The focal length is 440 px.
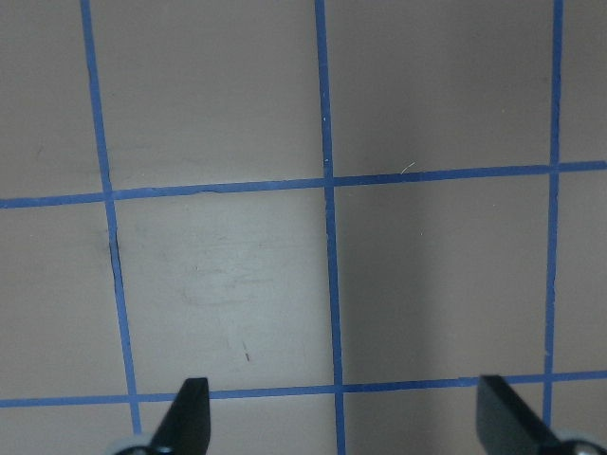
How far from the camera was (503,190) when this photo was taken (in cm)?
47.0

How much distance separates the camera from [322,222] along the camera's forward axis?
478mm

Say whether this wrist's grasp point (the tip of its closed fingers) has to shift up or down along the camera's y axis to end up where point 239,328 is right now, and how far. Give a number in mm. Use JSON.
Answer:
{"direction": "down", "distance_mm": 57}

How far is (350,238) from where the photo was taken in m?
0.480

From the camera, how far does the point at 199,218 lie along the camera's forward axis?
47.9 centimetres

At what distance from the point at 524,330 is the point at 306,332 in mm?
244

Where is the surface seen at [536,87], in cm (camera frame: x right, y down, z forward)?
(23.7, -14.4, 45.4)

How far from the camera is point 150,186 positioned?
47.5 centimetres

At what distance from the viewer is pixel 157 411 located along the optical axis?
1.684 ft

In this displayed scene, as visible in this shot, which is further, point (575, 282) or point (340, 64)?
point (575, 282)

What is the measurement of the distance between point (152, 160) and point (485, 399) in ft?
1.376

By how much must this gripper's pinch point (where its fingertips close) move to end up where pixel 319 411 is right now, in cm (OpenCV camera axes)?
(0.1, 15.7, 34.9)

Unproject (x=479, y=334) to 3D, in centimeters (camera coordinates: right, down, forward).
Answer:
(19.3, 12.1, 49.3)

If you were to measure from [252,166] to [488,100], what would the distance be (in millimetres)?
257

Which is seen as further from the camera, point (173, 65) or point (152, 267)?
point (152, 267)

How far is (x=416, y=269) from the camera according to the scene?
48.4cm

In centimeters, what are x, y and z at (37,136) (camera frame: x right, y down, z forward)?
(-29.0, -9.6, 46.9)

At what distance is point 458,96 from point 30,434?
0.624 m

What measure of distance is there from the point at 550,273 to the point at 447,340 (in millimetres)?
135

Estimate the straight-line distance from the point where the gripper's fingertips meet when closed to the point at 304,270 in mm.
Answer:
326

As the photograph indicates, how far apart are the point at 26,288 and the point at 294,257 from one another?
0.306 metres

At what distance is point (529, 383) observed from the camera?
0.501 m

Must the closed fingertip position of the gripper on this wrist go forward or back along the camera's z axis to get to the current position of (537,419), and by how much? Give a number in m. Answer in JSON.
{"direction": "back", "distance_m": 0.044}

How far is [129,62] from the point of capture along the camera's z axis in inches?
17.96
